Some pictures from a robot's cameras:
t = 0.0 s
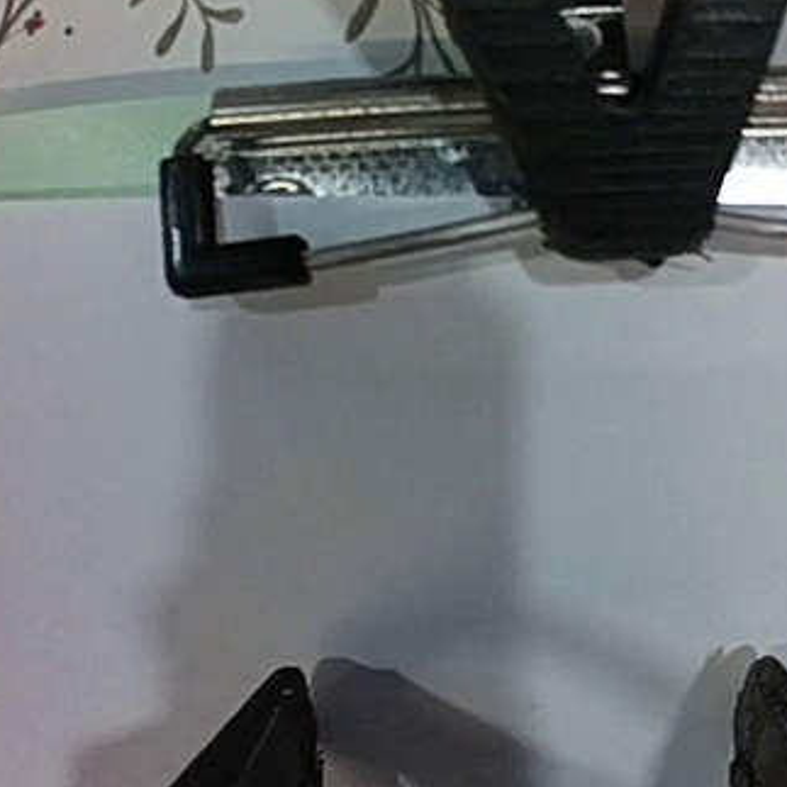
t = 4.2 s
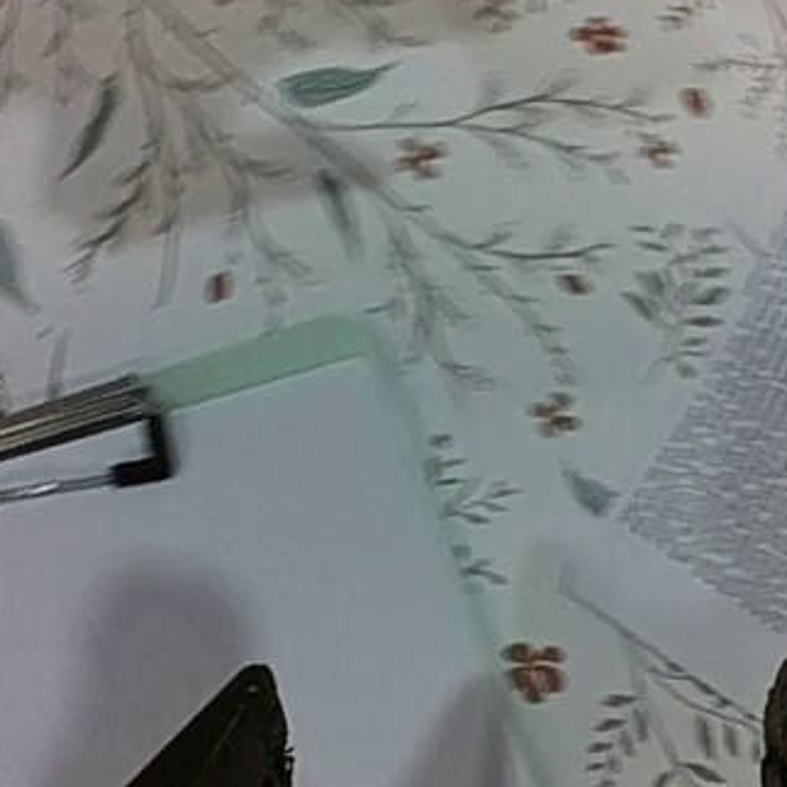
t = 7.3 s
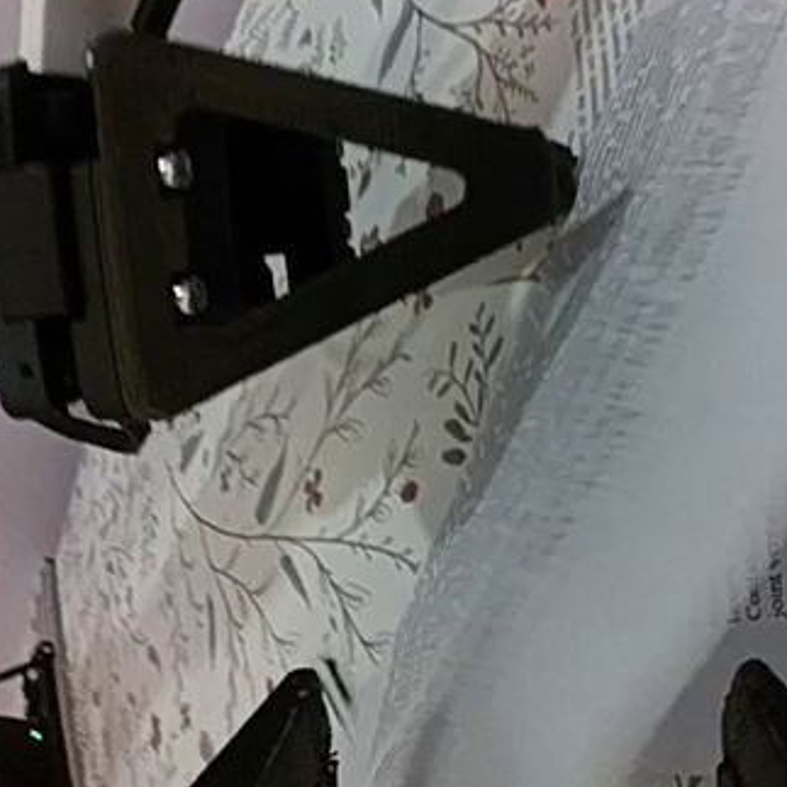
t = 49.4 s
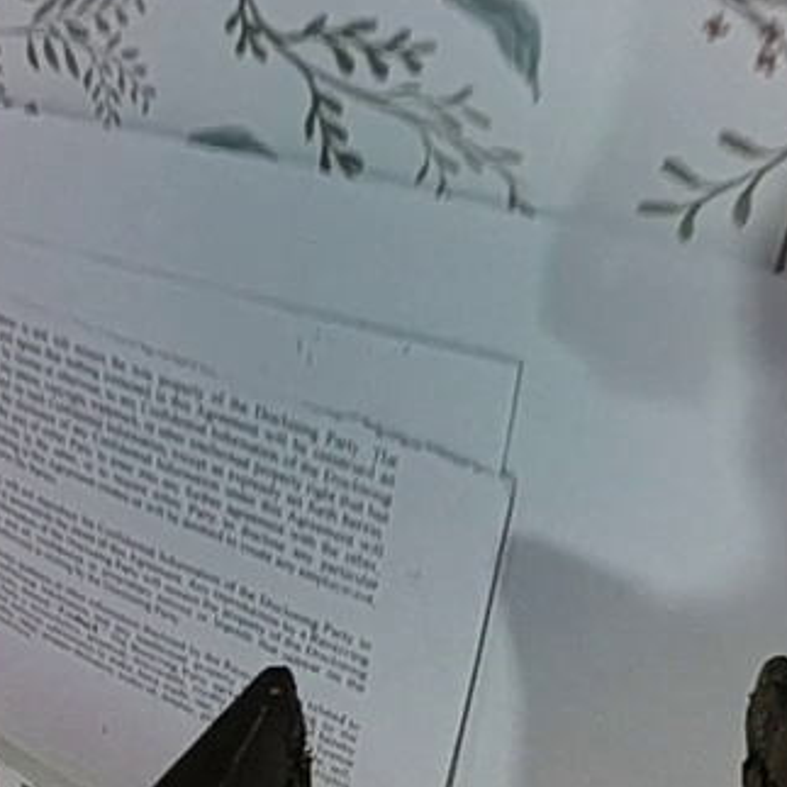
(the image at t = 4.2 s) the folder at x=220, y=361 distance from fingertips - 14 centimeters.
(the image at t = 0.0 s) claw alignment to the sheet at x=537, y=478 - Right by 0 centimeters / up by 2 centimeters.
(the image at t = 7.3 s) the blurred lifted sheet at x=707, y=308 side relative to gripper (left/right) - Right.
